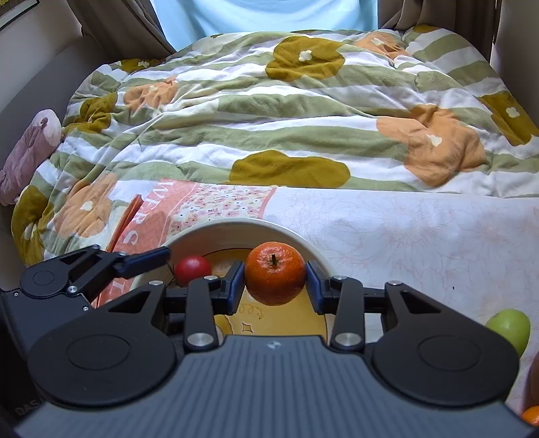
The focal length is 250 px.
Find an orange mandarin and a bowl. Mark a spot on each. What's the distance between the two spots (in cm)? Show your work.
Orange mandarin: at (275, 273), depth ≈ 12.5 cm
Bowl: at (216, 236), depth ≈ 22.4 cm
Offset across the image ≈ 5.3 cm
Depth offset = 22.4 − 12.5 = 9.9 cm
Straight-line distance = √(offset across the image² + depth offset²) = √(5.3² + 9.9²) = 11.2 cm
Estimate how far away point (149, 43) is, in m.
1.029
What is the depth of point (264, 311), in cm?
20.0
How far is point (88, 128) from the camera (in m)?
0.710
